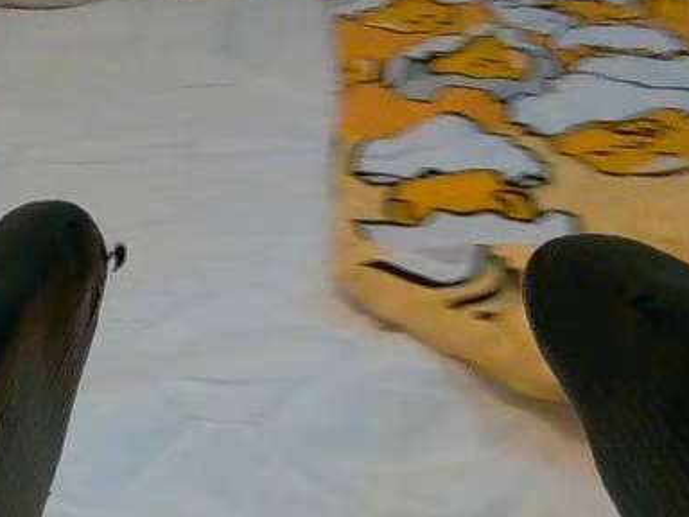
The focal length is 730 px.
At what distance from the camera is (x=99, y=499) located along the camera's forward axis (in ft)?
1.064

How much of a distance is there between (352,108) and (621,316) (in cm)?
59.0

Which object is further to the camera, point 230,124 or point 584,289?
point 230,124

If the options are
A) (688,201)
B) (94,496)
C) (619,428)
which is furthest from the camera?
(688,201)

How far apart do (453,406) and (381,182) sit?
21.8cm

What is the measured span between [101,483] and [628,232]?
13.45 inches

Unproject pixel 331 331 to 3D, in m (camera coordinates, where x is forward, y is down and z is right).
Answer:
(0.412, 0.040, -0.009)

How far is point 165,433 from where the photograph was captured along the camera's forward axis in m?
0.354

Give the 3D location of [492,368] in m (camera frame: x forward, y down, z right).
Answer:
(0.369, 0.053, 0.070)

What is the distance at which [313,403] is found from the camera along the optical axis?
0.370 meters

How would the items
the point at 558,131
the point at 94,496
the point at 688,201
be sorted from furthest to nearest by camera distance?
the point at 558,131 → the point at 688,201 → the point at 94,496

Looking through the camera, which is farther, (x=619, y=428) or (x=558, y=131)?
(x=558, y=131)

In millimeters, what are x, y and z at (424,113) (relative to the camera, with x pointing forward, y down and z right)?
(638, -126, 68)

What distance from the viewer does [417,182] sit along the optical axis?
0.539 meters

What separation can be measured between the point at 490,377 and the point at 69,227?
0.315m

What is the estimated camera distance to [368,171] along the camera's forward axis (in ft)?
1.832

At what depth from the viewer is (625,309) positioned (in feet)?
0.275

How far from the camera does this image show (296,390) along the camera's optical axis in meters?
0.377

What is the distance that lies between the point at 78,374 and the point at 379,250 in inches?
14.31

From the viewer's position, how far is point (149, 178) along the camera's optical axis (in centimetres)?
57.5

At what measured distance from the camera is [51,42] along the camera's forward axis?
0.884 m

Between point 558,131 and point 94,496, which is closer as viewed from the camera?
point 94,496

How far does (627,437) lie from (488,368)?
0.288 metres
